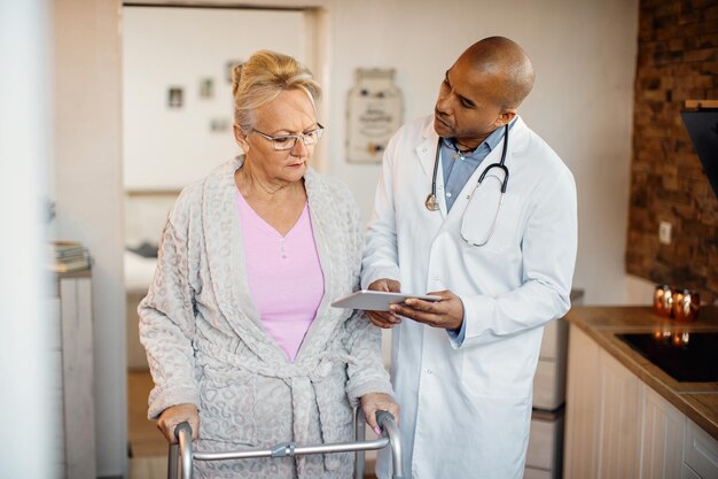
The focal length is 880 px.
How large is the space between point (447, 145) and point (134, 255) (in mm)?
4393

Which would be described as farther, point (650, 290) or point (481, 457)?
point (650, 290)

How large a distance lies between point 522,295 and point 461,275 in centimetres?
16

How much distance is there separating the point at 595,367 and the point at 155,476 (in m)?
1.96

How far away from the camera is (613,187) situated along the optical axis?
388 cm

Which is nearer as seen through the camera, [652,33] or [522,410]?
[522,410]

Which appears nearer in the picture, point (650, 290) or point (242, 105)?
point (242, 105)

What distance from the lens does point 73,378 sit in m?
3.29

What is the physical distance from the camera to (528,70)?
2082 millimetres

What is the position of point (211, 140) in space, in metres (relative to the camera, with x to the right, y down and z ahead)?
(-1.25, -0.83, 7.42)

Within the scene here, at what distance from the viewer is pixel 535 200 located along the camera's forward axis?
6.88 feet

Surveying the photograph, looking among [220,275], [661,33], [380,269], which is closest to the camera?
[220,275]

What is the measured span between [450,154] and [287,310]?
2.15 feet

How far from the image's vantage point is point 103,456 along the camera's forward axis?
3.63m

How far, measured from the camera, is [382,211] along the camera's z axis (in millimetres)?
2311

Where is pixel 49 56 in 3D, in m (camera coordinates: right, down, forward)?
(-0.24, -0.14, 0.68)

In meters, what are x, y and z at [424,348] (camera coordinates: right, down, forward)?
(0.16, 0.27, 2.19)

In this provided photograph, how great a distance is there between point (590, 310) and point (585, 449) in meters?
0.49

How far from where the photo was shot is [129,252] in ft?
21.0

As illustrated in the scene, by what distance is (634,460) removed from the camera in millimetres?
2566

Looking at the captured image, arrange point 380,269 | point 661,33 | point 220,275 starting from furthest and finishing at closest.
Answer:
point 661,33 > point 380,269 > point 220,275

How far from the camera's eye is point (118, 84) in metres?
3.46

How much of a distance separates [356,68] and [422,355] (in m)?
1.81
